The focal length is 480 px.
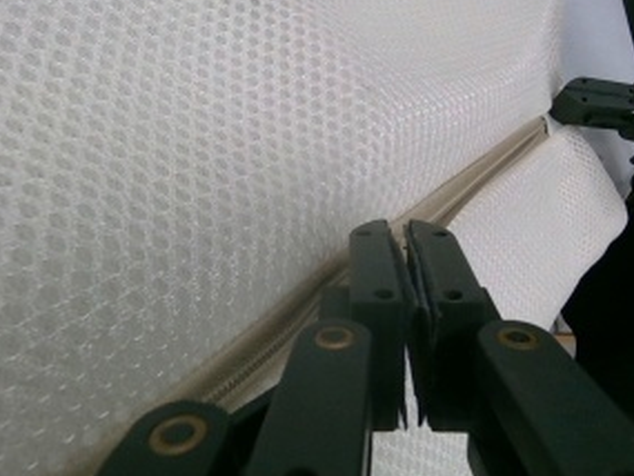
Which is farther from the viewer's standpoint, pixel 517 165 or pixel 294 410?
pixel 517 165

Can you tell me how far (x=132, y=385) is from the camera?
0.090 m

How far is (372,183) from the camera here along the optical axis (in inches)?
5.69

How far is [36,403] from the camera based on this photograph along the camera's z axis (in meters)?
0.090

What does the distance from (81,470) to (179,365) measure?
2.1 cm

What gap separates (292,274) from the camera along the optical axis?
11.0 centimetres

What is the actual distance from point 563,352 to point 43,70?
0.105 meters

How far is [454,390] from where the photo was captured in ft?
0.261

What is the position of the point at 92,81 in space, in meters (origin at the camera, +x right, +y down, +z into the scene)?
(-0.046, -0.032, 0.102)

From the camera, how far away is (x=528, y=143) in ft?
0.780

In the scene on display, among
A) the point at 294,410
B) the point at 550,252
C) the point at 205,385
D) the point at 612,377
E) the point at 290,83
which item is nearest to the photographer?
the point at 294,410

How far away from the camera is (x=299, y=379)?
0.208ft

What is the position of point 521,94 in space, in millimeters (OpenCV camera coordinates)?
(99, -70, 226)

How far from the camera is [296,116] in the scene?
131 millimetres

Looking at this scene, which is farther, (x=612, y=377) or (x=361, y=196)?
(x=612, y=377)

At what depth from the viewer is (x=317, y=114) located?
0.135m

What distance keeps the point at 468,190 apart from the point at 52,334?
154 mm

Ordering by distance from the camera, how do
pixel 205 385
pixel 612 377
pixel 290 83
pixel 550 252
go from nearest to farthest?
1. pixel 205 385
2. pixel 290 83
3. pixel 550 252
4. pixel 612 377

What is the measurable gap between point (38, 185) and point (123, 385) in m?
0.040

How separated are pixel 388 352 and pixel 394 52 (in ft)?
0.398

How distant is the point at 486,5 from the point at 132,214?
187 mm

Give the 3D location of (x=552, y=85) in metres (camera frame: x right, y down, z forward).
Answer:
(0.134, -0.087, 0.263)
